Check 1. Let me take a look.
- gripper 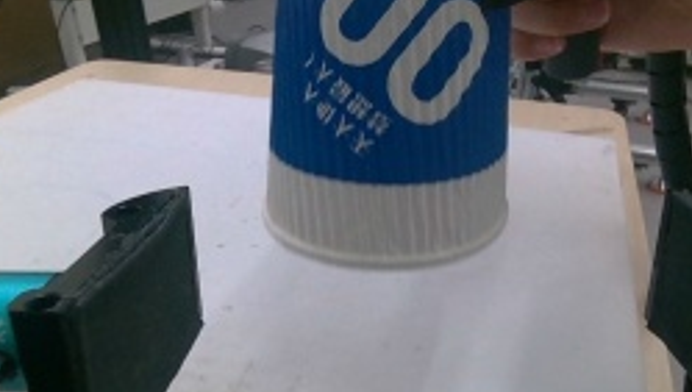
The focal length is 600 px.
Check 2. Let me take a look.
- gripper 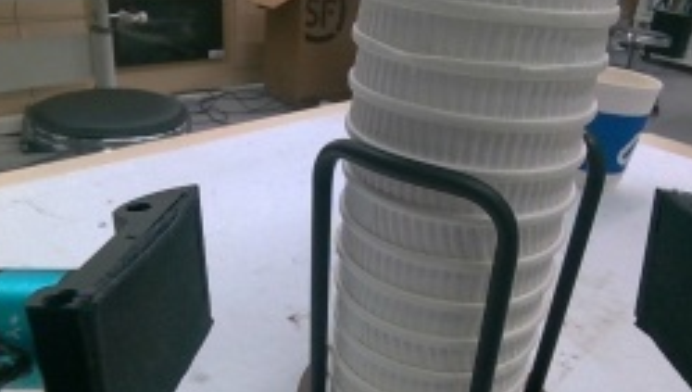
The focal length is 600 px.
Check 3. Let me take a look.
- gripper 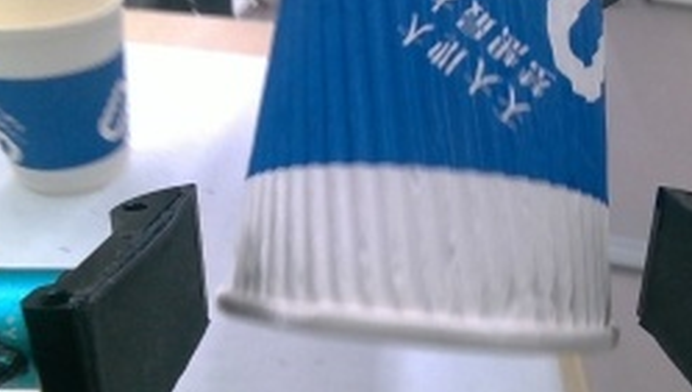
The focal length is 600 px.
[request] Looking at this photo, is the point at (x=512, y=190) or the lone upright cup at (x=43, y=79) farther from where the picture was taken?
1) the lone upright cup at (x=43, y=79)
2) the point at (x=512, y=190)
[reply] 1
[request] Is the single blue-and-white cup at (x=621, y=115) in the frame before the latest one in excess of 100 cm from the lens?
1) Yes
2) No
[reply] 2
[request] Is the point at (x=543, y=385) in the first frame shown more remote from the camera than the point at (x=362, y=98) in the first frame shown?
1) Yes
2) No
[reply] 1
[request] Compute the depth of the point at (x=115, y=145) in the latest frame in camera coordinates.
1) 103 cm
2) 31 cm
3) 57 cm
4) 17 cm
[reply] 2
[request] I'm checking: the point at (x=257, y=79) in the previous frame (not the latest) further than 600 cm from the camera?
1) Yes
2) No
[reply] 2
